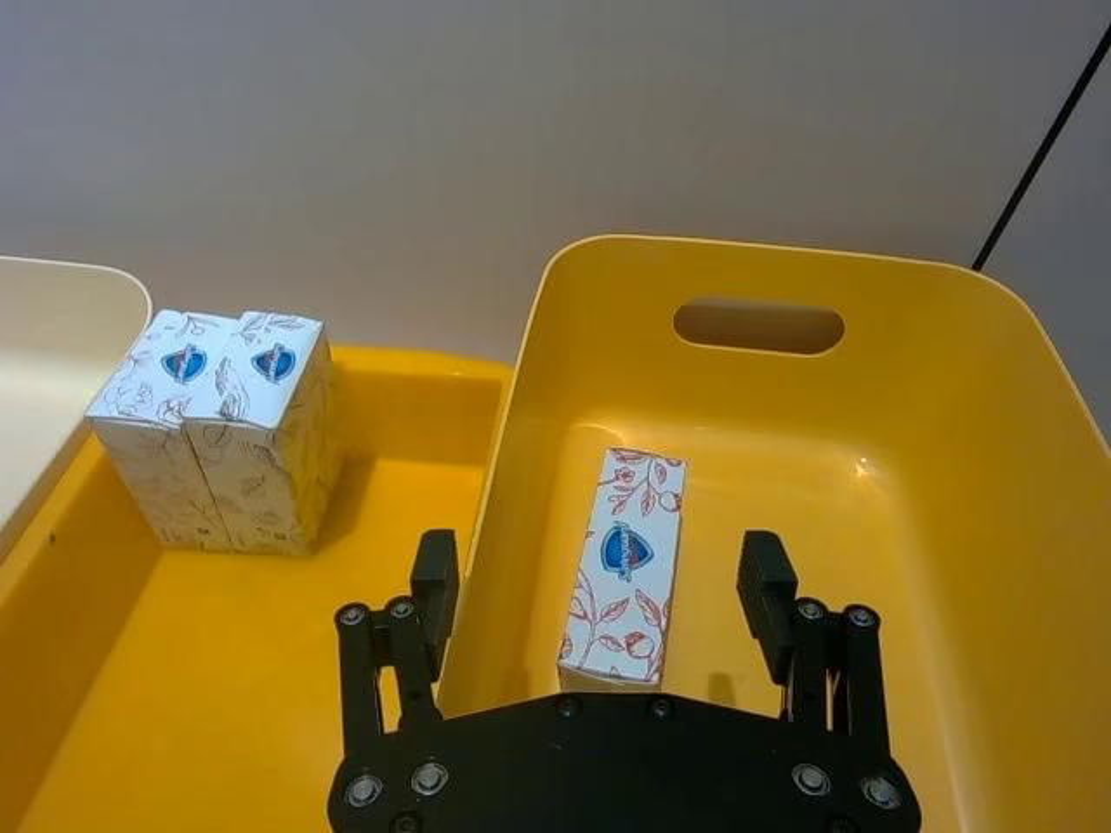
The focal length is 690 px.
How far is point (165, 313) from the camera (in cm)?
28.4
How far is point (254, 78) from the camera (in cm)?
28.3
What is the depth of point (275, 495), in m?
0.281
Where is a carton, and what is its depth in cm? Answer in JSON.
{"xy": [629, 512], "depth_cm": 27.1}
